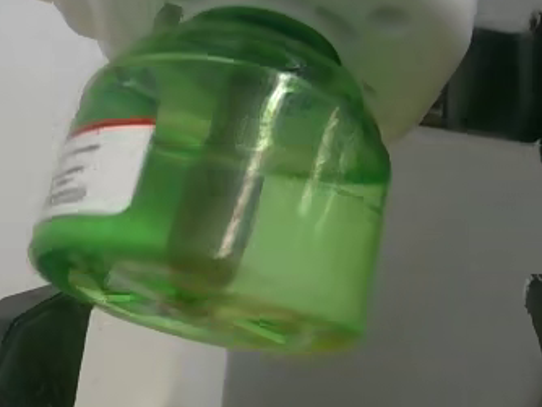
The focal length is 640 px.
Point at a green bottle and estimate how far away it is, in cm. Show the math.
Location: (218, 195)
Opposite edges: (185, 336), (266, 12)
Size in the image = √((266 - 185)² + (336 - 12)²) = 334 px
True size ≈ 4.0 cm
Depth = focal length × true size / size in the image = 640 × 4.0 / 334 = 7.7 cm
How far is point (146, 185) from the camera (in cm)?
7.2
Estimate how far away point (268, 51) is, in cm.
7.4
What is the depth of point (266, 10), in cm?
7.4
